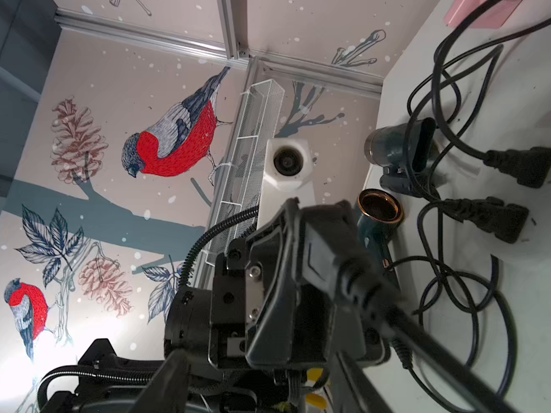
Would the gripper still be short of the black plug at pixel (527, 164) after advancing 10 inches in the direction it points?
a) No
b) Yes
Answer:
a
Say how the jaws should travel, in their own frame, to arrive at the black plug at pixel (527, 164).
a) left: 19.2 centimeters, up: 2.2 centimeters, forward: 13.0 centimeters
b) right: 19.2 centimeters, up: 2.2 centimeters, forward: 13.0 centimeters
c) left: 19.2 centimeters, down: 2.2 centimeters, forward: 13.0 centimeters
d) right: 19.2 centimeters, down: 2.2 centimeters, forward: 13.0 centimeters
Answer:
b
